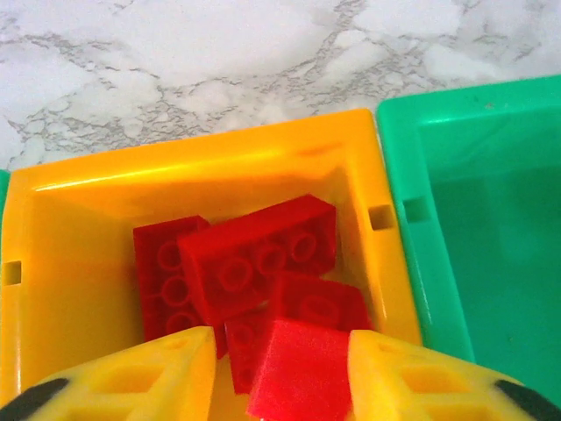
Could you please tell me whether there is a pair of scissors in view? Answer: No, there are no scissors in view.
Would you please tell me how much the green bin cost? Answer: I'm sorry, but I can't tell the green bin's price from this photo.
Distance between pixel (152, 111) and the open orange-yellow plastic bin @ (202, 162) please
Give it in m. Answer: 0.111 m.
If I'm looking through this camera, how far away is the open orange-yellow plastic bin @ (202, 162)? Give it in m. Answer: 0.107 m.
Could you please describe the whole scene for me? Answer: An orange-yellow bin holding several red toy bricks sits on a marbled white and grey surface, with a green bin beside it on the right. Two yellow gripper fingers reach in from the bottom of the view, with a red block between them.
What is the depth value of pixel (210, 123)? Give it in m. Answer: 0.194 m.
